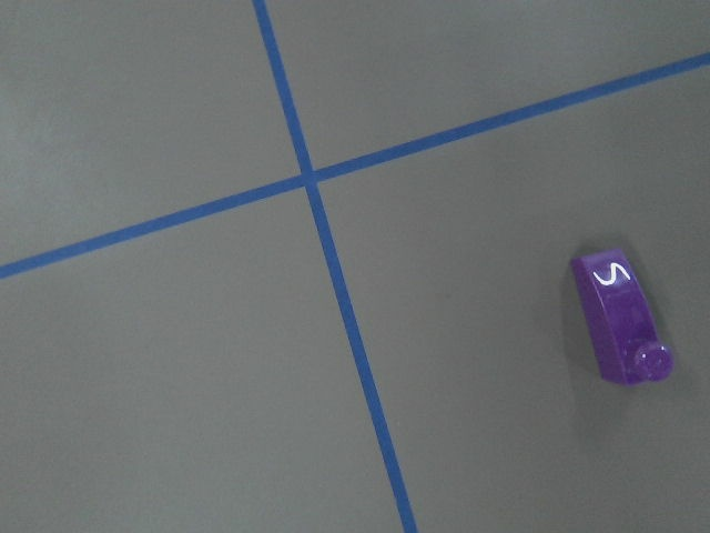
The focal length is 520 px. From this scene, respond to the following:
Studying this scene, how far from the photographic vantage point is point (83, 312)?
1.343 ft

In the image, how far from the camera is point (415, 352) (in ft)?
1.32

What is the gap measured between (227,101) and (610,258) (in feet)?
1.05

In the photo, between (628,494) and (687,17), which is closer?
(628,494)

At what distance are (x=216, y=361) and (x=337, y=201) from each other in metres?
0.16

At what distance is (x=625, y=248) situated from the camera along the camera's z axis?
15.93 inches

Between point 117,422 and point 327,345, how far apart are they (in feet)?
0.57

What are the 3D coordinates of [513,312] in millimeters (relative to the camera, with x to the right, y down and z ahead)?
(123, 33, 402)

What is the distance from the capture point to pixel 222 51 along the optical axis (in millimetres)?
424

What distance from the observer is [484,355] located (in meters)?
0.40

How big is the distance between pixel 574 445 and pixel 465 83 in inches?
11.65

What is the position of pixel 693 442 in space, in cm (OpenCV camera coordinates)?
(25.8, 13.2, 39.2)

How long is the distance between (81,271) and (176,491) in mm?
188

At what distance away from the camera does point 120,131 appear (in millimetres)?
421

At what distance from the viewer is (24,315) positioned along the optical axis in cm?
41.0

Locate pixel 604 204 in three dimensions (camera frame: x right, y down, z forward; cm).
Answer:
(19.6, -5.1, 40.7)

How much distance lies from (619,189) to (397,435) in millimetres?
260

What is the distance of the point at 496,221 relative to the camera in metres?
0.41

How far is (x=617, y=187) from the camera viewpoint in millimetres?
408
